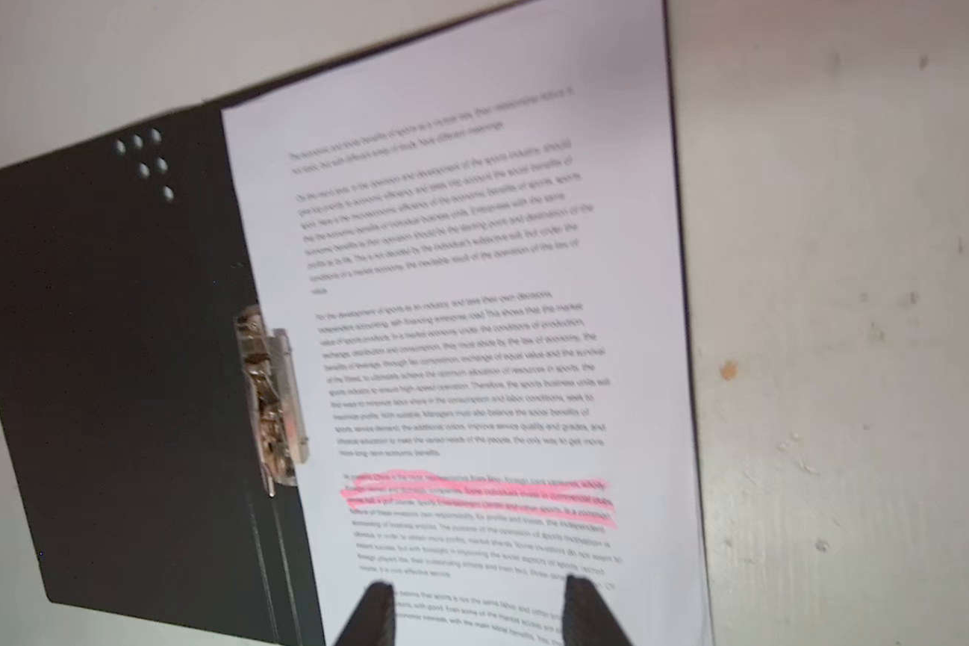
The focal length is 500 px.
Prompt: How far must the fingertips go to be at the metal clip seen at (272,398)? No need to be exact. Write numbers in words.
Response: twenty-three centimetres

